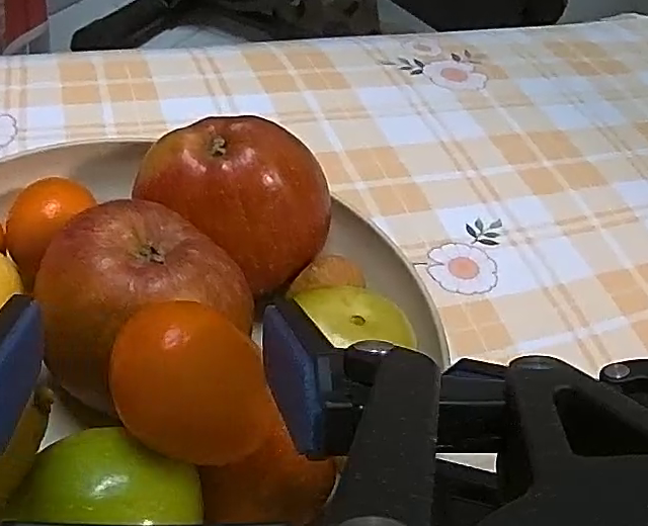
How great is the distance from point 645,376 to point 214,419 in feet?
0.358

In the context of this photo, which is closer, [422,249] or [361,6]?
[422,249]

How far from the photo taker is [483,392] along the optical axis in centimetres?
10.7

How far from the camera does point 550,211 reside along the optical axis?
34.7cm

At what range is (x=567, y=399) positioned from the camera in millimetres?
99

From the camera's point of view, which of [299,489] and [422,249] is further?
[422,249]

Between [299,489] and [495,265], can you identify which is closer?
[299,489]

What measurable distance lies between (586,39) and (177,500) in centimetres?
45.4

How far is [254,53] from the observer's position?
1.386 feet

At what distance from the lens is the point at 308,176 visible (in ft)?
0.834

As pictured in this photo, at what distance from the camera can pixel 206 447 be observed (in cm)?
16.9

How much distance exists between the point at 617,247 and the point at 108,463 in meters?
0.254

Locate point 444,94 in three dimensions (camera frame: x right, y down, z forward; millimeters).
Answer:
(69, -91, 414)

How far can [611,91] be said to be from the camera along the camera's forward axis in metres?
0.448

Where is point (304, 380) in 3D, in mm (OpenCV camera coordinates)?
(-3, 18, 116)

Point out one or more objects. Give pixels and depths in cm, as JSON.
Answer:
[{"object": "orange", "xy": [190, 381], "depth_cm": 16.4}, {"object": "orange-checked cloth", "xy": [621, 179], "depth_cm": 37.5}]

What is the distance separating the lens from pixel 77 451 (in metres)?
0.169

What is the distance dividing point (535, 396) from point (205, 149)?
0.557 ft
